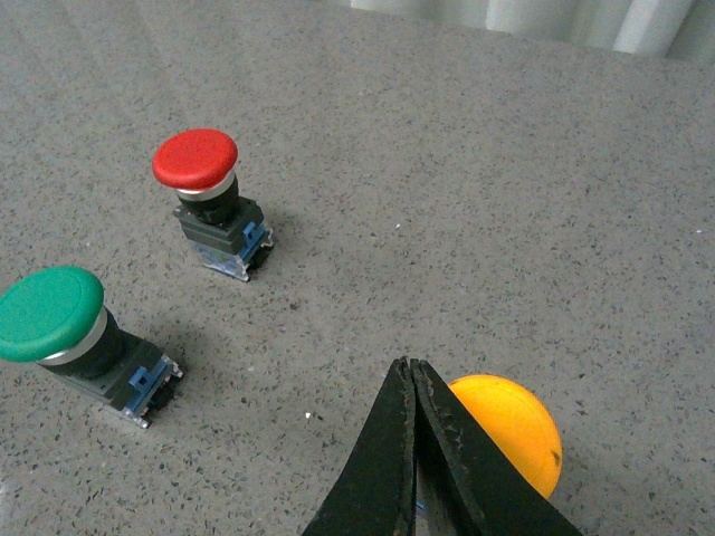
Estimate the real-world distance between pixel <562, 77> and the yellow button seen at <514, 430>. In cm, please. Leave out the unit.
33.8

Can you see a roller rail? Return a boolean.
False

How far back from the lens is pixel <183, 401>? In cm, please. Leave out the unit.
21.0

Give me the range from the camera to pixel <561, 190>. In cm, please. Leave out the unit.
28.2

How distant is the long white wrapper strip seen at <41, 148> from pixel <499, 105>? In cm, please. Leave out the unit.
Can't see any long white wrapper strip

